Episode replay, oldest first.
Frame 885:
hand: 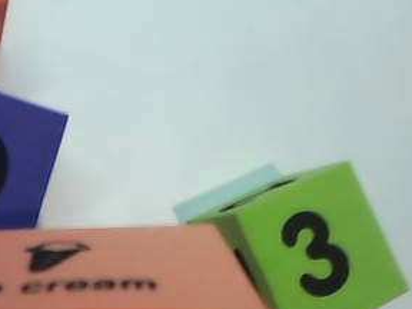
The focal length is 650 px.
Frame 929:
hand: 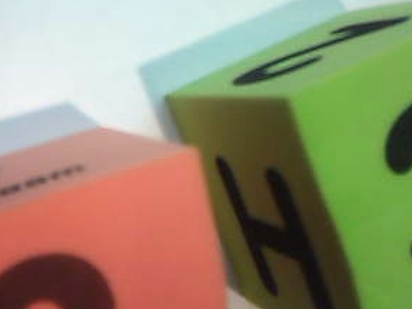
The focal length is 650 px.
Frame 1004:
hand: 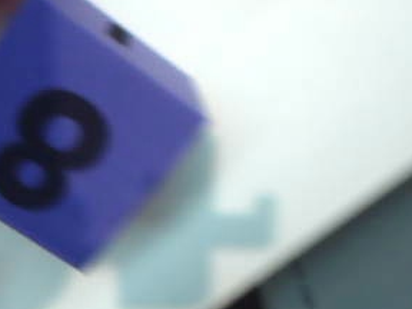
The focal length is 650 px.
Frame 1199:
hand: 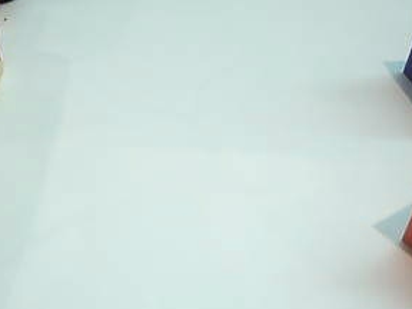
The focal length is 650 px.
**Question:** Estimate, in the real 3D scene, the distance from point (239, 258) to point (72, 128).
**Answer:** 0.120 m

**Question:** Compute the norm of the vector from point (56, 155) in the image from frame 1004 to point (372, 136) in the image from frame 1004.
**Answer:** 0.107 m

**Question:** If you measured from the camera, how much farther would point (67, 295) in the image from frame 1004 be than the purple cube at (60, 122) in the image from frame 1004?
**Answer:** 0.073 m

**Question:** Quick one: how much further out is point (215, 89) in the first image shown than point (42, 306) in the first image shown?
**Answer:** 0.204 m

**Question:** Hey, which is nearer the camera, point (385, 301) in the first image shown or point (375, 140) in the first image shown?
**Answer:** Point (385, 301) in the first image shown

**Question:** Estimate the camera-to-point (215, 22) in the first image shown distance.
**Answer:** 0.286 m

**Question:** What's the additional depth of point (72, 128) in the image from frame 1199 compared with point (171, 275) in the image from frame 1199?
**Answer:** 0.072 m

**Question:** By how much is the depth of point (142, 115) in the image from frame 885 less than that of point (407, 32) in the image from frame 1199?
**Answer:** 0.194 m

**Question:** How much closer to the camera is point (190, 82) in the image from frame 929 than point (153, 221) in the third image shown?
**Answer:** 0.074 m

